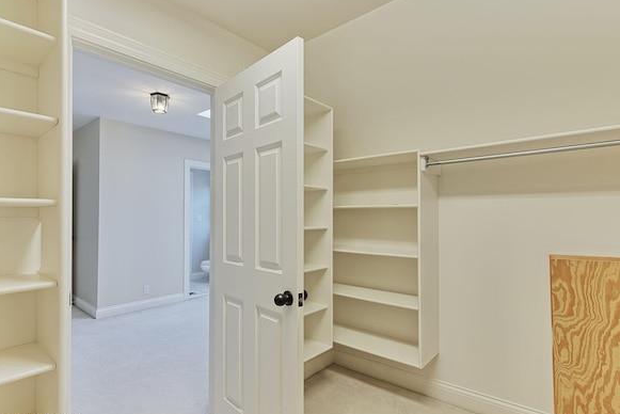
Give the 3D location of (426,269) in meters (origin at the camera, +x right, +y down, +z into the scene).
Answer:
(0.75, 0.41, 2.05)

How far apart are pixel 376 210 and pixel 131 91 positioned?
279cm

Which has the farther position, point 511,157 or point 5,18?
point 511,157

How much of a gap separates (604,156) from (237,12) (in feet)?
7.59

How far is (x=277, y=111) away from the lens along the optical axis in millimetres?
1570

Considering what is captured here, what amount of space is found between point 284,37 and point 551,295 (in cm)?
250

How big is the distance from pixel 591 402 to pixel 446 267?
0.98 meters

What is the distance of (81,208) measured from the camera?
14.5 ft

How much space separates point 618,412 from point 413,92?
2.16 metres

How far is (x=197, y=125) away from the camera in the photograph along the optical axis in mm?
4510

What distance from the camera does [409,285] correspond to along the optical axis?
231 centimetres

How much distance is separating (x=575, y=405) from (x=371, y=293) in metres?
1.25

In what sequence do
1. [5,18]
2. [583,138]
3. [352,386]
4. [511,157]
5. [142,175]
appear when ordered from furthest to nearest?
[142,175]
[352,386]
[511,157]
[583,138]
[5,18]

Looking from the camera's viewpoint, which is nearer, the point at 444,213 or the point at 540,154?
the point at 540,154

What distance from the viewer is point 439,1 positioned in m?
2.16

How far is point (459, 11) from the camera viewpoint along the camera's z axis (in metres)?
2.09

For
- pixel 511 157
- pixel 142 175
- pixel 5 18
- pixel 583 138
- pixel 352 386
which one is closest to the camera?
pixel 5 18

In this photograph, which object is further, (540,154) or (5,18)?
(540,154)

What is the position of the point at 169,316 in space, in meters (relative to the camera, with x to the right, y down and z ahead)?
(-1.88, 1.46, 4.16)

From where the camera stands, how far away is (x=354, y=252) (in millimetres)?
2230

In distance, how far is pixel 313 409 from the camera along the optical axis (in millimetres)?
2105

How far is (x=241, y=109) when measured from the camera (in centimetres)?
181

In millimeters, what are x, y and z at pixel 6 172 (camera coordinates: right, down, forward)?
(-1229, -140, 1265)
